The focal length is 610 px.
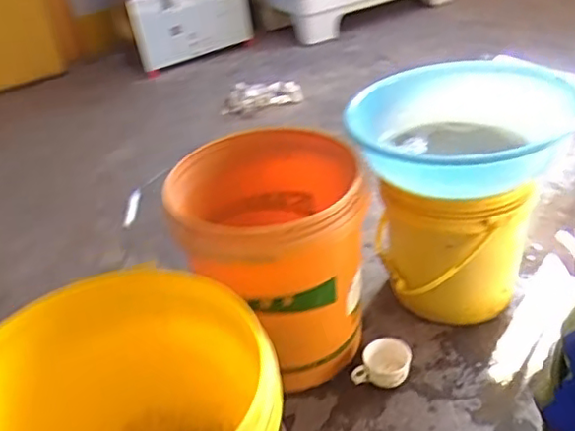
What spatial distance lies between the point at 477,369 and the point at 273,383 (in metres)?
0.521

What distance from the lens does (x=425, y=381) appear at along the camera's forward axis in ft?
3.170

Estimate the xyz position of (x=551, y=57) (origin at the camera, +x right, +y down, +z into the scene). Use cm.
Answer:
(84.0, -50.2, 194.3)

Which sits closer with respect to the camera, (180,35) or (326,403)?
(326,403)

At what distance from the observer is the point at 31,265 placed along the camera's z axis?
4.408 feet

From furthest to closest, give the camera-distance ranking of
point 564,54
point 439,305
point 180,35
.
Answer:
1. point 180,35
2. point 564,54
3. point 439,305

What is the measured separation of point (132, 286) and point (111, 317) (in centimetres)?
4.6

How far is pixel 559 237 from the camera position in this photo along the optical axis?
120.9cm

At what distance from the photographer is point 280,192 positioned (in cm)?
107.7

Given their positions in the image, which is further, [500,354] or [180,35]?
[180,35]

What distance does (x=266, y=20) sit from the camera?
7.684 ft

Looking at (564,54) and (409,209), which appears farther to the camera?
(564,54)

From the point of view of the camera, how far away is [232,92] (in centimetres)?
191.2

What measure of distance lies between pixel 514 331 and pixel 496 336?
1.24 inches

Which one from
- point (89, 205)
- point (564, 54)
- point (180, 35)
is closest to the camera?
point (89, 205)

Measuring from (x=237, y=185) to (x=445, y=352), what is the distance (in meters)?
0.442

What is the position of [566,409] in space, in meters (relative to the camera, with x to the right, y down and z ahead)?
(0.124, 0.086, 0.271)

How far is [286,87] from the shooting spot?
1901 millimetres

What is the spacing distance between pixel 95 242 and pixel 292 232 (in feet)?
2.393

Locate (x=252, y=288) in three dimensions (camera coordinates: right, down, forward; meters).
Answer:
(-0.048, 0.102, 0.846)

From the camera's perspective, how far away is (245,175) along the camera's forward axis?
1.020 meters

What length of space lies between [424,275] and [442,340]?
0.132 metres

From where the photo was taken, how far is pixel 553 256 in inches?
46.63
